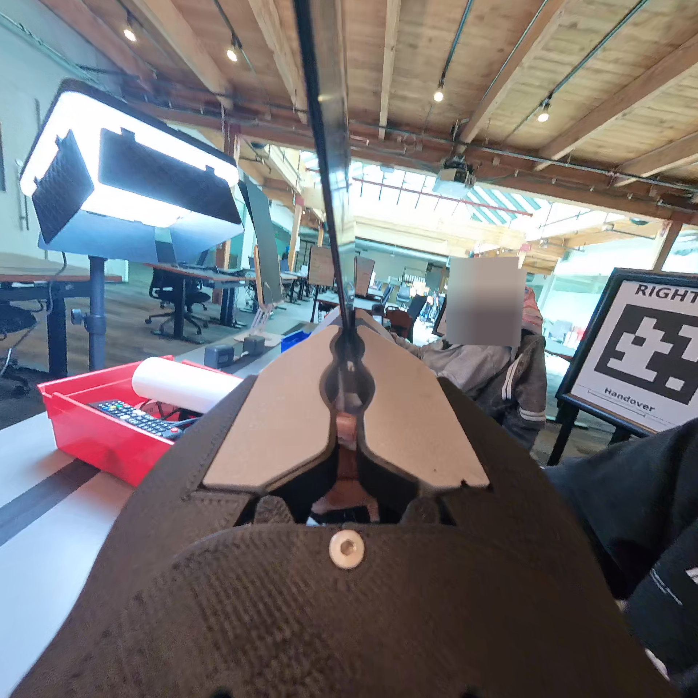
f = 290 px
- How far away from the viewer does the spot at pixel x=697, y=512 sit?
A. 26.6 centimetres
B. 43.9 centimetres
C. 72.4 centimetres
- A.
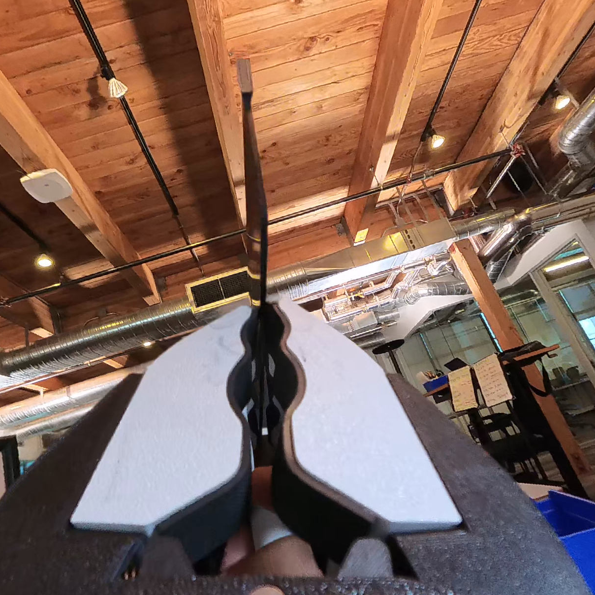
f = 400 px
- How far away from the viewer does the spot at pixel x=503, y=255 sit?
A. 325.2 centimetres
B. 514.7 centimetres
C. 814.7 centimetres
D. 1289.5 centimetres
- B.
